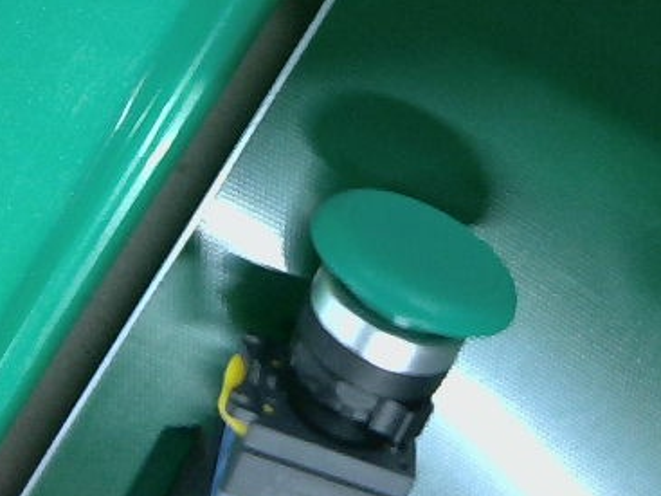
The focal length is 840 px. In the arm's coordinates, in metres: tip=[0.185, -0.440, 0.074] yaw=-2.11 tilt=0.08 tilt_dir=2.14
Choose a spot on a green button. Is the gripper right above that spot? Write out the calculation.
Green button: at (413, 264)
Spot straight below the gripper: (454, 409)
Gap right in the picture ≈ -0.006 m
Gap up in the picture ≈ 0.038 m
Picture right, in the arm's axes = (cos(yaw), sin(yaw)) = (cos(-2.11), sin(-2.11)) = (-0.513, -0.858)
Picture up, in the arm's axes = (-sin(yaw), cos(yaw)) = (0.858, -0.513)
Move = gap right × picture right + gap up × picture up = -0.006 × (-0.513, -0.858) + 0.038 × (0.858, -0.513) = (0.036, -0.014) m
New position = tip + move = (0.185, -0.440) + (0.036, -0.014) = (0.221, -0.454) m
Distance to move = √(0.036² + (-0.014)²) = 0.039 m
Lined up (within 0.02 m)? 0.039 ≥ 0.02, so no
